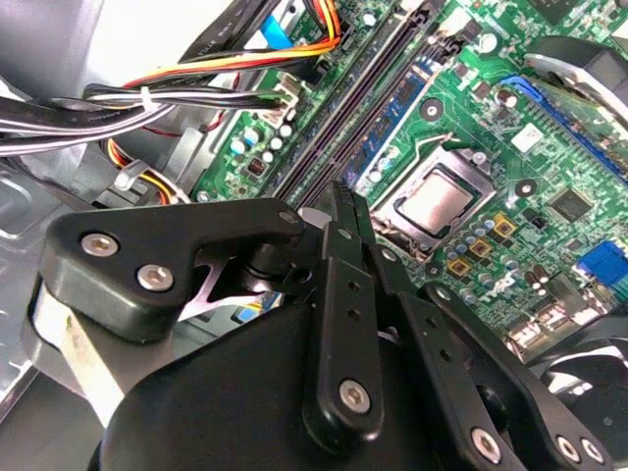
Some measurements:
Query: In terms of distance from the camera, by what margin does the processor socket seen at x=437, y=201 exceed pixel x=157, y=360 (cm)? Use a full sentence.
Result: In this image, the processor socket seen at x=437, y=201 is behind pixel x=157, y=360 by roughly 15.1 cm.
Query: delta depth pixel x=390, y=120 vs pixel x=264, y=411 (cm)? Use a full sentence.
Result: Seen from the camera, pixel x=390, y=120 lies further off than pixel x=264, y=411 by about 14.1 cm.
Query: I'm trying to figure out if pixel x=354, y=111 or pixel x=184, y=331 is closer to the camera. Which? Use a full sentence.
Result: Comparing how far pixel x=354, y=111 and pixel x=184, y=331 are from the camera, the nearer is pixel x=354, y=111.
Query: Less than 30 cm between the lens and pixel x=474, y=72?
Result: Yes
